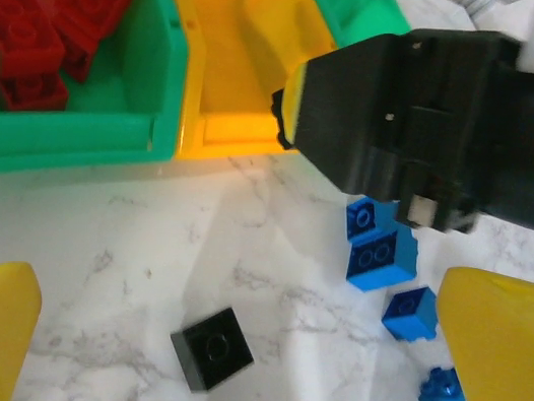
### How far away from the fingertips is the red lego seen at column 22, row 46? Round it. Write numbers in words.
seven inches

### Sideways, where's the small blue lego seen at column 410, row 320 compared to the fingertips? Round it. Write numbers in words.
right: five inches

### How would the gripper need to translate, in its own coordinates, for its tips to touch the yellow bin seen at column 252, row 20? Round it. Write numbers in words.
right: zero inches, up: zero inches and forward: twelve inches

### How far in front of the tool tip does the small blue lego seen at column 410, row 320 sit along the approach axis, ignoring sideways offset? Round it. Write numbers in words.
five inches

